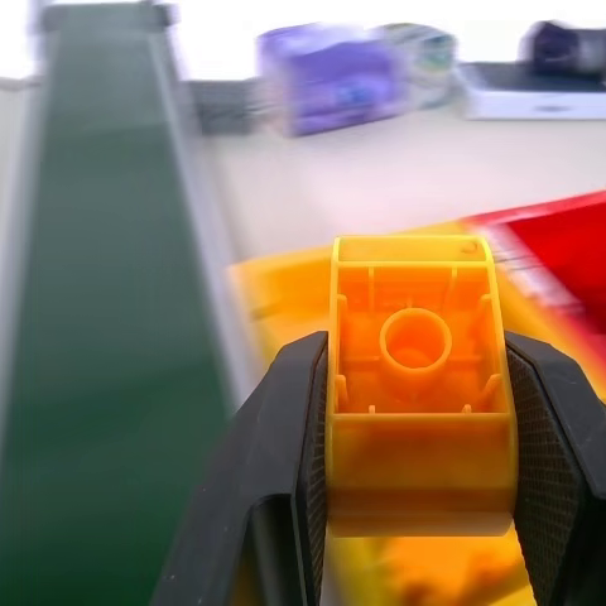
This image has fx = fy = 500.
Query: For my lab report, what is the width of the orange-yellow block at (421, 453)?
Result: That'd be about 3 cm.
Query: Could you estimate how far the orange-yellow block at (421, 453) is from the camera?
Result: It's 7 cm away.
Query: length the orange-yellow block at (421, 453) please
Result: 6 cm, roughly.
